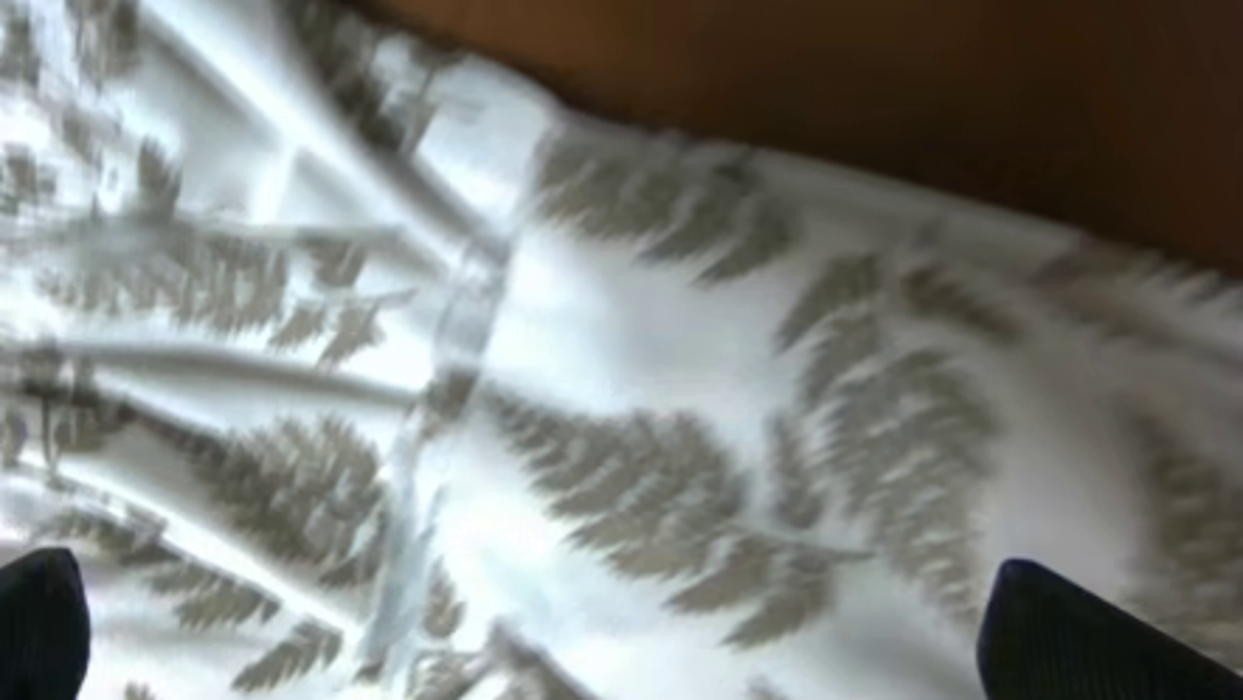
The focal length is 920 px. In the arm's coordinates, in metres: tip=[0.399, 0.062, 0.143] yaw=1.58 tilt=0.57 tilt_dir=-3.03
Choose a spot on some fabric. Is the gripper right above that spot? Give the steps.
Fabric: pixel (544, 425)
Going straight down, the gripper lands at: (569, 511)
Error right in the image ≈ -0.007 m
Error up in the image ≈ 0.020 m
Image right, in the arm's axes = (cos(yaw), sin(yaw)) = (cos(1.58), sin(1.58)) = (-0.009, 1.000)
Image up, in the arm's axes = (-sin(yaw), cos(yaw)) = (-1.000, -0.009)
Move = error right * image right + error up * image up = -0.007 * (-0.009, 1.000) + 0.020 * (-1.000, -0.009) = (-0.020, -0.007) m
Goal = tip + move = (0.399, 0.062) + (-0.020, -0.007) = (0.379, 0.055) m
Distance to move = sqrt((-0.020)^2 + (-0.007)^2) = 0.021 m
Lined up (within 0.02 m)? 0.021 >= 0.02, so no
